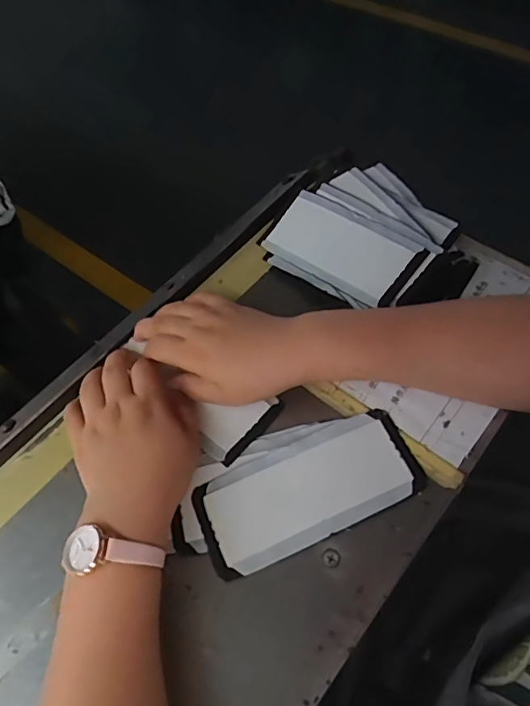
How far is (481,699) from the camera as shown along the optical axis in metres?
0.27

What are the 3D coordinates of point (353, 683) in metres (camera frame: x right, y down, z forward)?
(0.077, 0.287, 0.431)

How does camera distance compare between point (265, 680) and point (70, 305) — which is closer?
point (265, 680)

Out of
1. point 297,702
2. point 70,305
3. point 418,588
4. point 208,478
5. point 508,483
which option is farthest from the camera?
point 70,305

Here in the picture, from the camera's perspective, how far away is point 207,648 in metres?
0.32

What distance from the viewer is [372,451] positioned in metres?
0.38

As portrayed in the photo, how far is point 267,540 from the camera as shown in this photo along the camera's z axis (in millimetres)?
349

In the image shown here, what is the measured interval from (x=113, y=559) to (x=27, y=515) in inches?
4.97

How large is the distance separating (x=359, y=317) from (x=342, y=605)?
20.0cm

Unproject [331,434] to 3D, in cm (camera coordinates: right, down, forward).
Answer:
(5.1, 6.3, 38.3)

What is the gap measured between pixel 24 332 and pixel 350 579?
2.736 ft

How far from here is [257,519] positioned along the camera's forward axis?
35.7 cm

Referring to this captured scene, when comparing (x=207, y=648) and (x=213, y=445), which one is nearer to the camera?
(x=207, y=648)

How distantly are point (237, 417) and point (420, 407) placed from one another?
146 mm

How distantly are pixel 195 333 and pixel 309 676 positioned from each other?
0.25 meters

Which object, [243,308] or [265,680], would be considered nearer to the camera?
[265,680]

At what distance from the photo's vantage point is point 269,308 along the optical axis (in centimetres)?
50.3

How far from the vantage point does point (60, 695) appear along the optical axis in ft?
0.86

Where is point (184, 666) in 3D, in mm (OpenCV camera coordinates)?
(-51, 201, 319)

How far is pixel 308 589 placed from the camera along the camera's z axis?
1.104 feet

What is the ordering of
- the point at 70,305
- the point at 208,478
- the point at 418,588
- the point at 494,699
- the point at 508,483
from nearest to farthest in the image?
the point at 494,699
the point at 208,478
the point at 418,588
the point at 508,483
the point at 70,305

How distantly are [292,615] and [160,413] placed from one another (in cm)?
16.4

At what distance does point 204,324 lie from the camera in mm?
394
